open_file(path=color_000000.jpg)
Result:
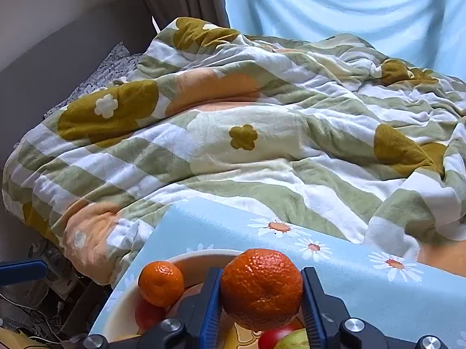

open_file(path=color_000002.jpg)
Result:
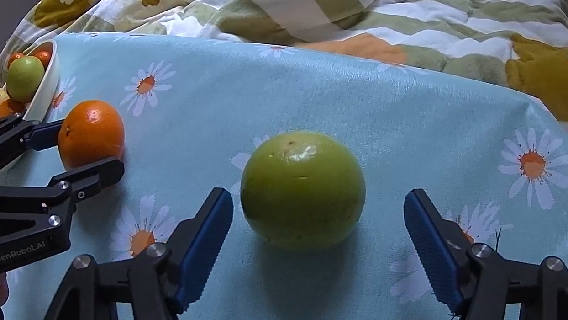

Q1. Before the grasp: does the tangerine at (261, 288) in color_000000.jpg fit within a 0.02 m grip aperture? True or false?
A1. false

